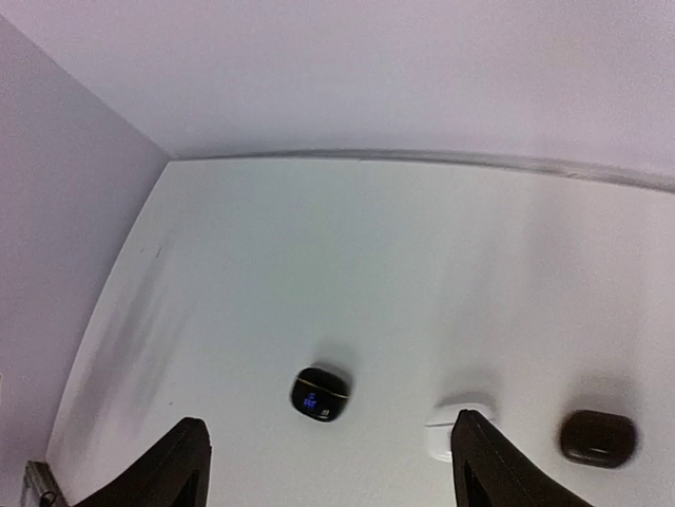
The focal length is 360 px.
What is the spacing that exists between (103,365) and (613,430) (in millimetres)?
683

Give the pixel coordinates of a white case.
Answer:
(448, 430)

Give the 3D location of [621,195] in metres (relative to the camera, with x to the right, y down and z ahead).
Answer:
(0.288, -0.058, 0.275)

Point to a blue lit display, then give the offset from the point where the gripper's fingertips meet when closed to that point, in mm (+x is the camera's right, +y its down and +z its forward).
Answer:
[310, 401], offset (-17, 83, 220)

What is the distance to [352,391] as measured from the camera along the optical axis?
32.1cm

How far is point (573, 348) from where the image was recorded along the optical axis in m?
0.247

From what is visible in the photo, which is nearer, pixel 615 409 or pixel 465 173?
pixel 615 409

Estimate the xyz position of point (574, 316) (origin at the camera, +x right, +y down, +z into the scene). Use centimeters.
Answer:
(20.7, 5.3, 25.7)

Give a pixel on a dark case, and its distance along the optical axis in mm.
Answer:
[598, 437], 191 mm

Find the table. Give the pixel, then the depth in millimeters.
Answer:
(406, 254), 361 millimeters

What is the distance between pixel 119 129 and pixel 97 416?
0.555 m

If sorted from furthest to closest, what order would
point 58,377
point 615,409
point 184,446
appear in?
point 58,377
point 615,409
point 184,446

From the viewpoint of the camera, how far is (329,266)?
0.397 meters

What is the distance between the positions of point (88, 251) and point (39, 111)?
297mm

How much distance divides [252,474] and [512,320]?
295 mm

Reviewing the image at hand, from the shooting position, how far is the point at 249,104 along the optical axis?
1.416 ft

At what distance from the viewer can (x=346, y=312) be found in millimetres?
363

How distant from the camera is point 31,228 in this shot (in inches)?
20.24

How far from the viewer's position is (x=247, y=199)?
20.40 inches

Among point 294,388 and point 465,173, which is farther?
point 465,173

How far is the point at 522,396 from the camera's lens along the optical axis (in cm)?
25.1
